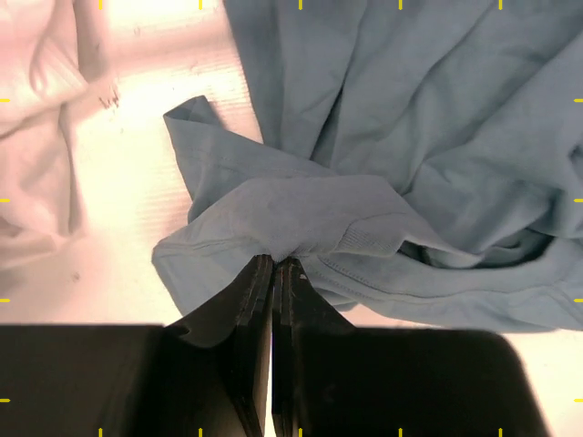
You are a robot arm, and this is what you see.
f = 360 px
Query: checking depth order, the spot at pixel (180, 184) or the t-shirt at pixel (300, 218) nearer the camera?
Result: Measured from the camera, the closer of the spot at pixel (180, 184) and the t-shirt at pixel (300, 218) is the t-shirt at pixel (300, 218).
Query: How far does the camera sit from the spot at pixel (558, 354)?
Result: The range from the camera to the spot at pixel (558, 354) is 30.0 cm.
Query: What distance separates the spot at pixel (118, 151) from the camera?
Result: Judging by eye, the spot at pixel (118, 151) is 25.6 cm from the camera.
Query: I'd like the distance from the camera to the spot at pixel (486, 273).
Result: Relative to the camera, the spot at pixel (486, 273) sits at a depth of 21.2 cm.
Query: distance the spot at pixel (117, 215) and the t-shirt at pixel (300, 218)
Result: The distance from the spot at pixel (117, 215) to the t-shirt at pixel (300, 218) is 16.3 cm.
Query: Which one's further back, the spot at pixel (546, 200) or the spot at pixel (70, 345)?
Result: Of the spot at pixel (546, 200) and the spot at pixel (70, 345), the camera is farther from the spot at pixel (546, 200).
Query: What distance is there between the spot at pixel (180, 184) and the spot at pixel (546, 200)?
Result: The vector from the spot at pixel (180, 184) to the spot at pixel (546, 200) has a length of 23.5 cm.
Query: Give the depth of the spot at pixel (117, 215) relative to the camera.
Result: From the lens, the spot at pixel (117, 215) is about 26.6 cm away.
